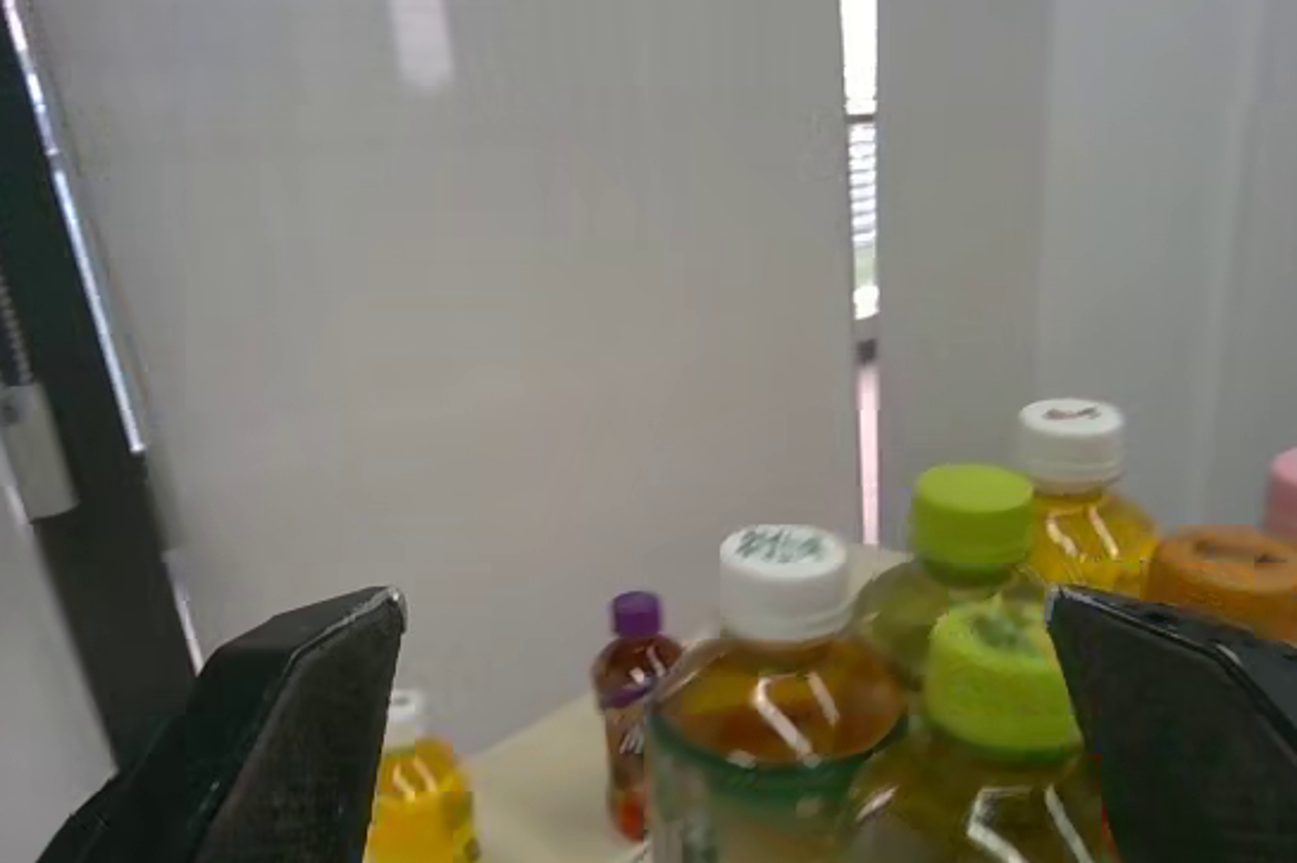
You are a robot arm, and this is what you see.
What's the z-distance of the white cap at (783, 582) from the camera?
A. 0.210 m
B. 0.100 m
A
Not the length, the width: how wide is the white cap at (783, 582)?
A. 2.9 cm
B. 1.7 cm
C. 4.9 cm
A
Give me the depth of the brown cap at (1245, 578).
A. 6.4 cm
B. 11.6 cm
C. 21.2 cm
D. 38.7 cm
C
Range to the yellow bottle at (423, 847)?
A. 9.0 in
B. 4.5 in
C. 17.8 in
C
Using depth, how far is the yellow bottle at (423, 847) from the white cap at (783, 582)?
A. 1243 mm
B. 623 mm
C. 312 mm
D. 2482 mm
C
